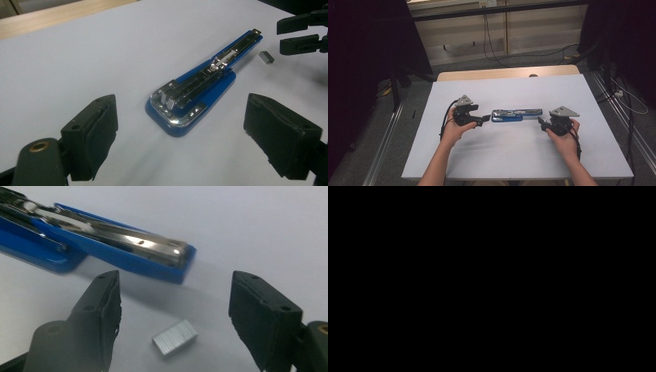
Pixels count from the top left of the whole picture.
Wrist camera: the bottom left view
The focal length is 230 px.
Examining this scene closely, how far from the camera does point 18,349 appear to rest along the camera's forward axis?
12.7 cm

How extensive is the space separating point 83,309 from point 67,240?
3.83 inches

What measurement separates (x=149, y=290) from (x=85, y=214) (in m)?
0.071

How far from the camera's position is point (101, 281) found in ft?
0.281

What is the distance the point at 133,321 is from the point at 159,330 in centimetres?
1.7

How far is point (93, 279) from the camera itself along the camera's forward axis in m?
0.162

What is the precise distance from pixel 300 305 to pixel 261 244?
0.061 meters

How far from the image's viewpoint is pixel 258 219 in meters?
0.218

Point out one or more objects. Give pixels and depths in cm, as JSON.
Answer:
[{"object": "blue stapler", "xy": [65, 242], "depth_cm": 15.5}]

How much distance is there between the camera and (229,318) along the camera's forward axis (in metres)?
0.148

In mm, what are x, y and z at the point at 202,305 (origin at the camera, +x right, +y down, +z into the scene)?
(25, 17, 153)

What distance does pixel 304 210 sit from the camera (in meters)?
0.231

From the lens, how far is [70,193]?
230mm

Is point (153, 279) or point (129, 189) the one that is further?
point (129, 189)

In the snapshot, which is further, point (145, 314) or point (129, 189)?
point (129, 189)

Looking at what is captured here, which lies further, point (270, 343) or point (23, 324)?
point (23, 324)

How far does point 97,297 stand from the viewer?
75 millimetres

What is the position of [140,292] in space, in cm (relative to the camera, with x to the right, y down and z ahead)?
(-1.6, 0.9, 15.7)
